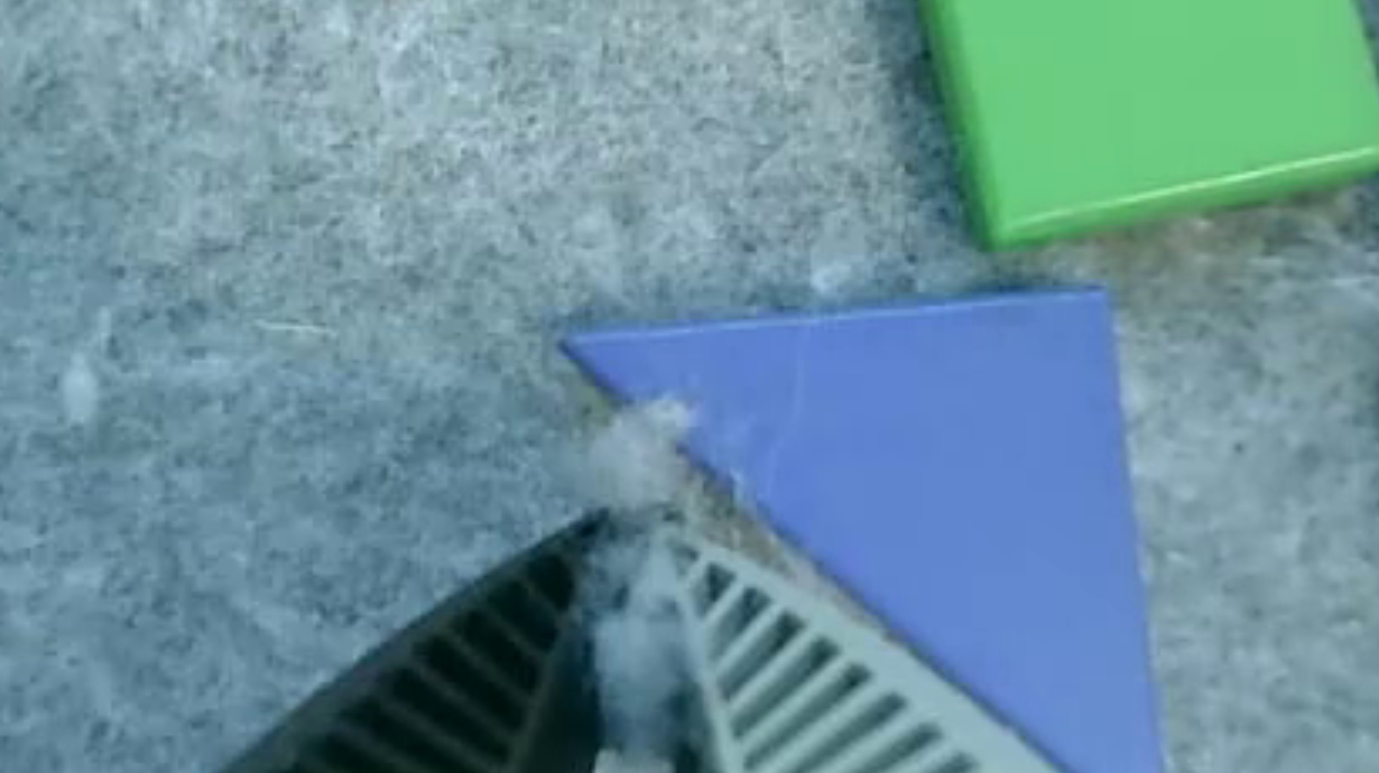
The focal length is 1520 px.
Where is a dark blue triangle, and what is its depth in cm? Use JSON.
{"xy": [929, 448], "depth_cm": 12.7}
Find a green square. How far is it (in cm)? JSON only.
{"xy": [1148, 38], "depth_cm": 12.9}
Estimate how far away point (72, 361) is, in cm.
14.4
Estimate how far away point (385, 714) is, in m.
0.100
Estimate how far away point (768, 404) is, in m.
0.128
